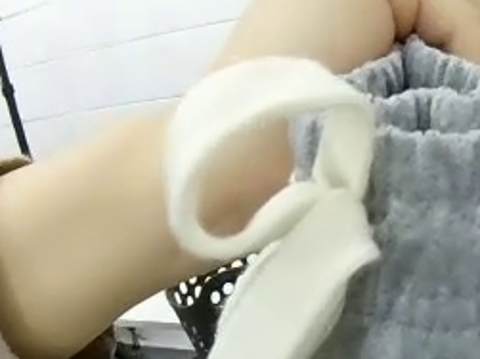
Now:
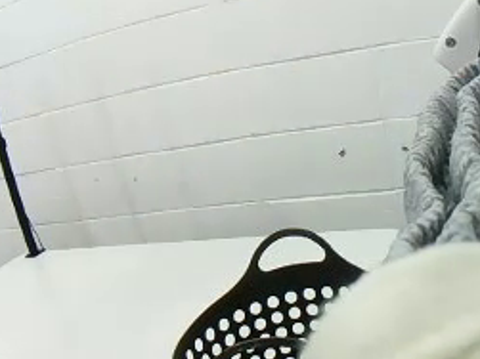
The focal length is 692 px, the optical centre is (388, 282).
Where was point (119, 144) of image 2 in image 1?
[126, 90]
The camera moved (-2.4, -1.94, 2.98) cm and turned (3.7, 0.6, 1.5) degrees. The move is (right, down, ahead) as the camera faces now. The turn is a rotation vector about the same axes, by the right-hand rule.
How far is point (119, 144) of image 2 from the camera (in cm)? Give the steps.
In image 1: (126, 90)
Lens distortion: too large to triangulate
Estimated depth ≈ 189.9 cm
